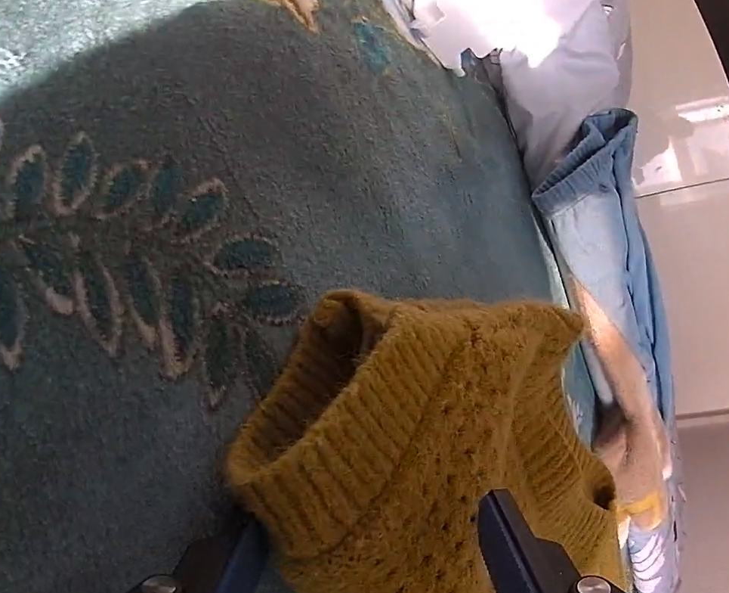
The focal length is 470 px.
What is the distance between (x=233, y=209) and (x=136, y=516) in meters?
0.089

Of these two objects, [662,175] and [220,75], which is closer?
[220,75]

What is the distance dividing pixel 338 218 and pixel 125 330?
9.8 centimetres

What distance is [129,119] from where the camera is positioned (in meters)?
0.111

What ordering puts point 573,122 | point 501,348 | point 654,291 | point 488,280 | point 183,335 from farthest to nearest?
point 654,291
point 573,122
point 488,280
point 501,348
point 183,335

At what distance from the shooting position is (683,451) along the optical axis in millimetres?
2787

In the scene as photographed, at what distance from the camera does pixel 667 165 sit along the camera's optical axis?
1.402 metres

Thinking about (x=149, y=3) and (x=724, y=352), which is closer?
(x=149, y=3)

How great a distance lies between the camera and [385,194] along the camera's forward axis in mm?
208

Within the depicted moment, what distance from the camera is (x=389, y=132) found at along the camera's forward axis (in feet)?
0.753

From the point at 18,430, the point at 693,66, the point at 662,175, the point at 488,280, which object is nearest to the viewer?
the point at 18,430

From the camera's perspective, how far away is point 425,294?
21.6 centimetres

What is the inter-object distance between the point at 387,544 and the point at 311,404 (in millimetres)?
44

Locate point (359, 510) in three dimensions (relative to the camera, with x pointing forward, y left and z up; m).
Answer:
(0.105, 0.001, -0.052)

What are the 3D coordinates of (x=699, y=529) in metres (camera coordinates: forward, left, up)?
(2.100, -2.151, -1.376)

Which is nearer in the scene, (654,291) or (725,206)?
(654,291)

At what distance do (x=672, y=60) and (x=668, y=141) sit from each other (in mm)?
310

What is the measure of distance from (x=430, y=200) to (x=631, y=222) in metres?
0.309

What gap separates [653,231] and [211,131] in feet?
6.008

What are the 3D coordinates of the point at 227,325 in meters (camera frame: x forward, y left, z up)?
(0.123, 0.038, -0.007)

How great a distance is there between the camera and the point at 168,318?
10.9cm

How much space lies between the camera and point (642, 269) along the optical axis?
0.474m

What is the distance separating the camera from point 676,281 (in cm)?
156.6
